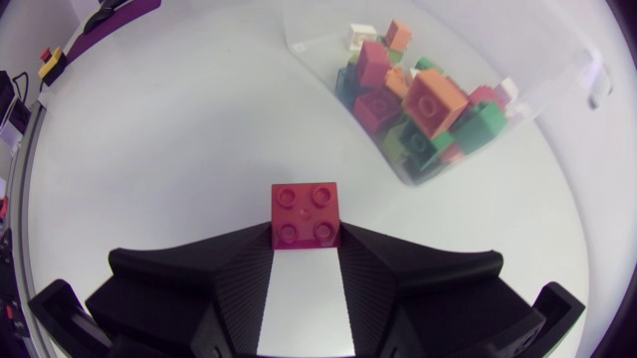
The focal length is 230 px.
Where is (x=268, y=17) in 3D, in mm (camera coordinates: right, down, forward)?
(-65, -238, 297)

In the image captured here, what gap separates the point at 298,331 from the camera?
0.425 ft

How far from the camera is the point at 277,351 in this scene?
0.121 m

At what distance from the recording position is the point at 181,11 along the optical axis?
317 mm

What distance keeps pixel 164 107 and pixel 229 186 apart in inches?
5.05

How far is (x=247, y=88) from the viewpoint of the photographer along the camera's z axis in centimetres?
22.3

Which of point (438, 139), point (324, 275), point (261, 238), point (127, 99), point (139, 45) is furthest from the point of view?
point (139, 45)

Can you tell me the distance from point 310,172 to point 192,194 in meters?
0.100

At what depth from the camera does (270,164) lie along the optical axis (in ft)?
0.610

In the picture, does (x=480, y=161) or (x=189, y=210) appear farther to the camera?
(x=480, y=161)

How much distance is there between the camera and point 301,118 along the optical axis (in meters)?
0.209

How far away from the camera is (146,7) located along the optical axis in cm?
32.1

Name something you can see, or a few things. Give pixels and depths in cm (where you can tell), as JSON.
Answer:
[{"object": "red brick", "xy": [307, 216], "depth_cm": 9.9}, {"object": "container", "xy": [587, 75]}]

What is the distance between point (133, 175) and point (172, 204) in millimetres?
60

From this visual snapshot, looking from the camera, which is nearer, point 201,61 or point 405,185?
point 405,185

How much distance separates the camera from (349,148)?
0.651 feet

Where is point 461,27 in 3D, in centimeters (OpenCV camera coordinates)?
(33.3, -30.9, 34.1)

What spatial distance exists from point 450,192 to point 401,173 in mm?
60
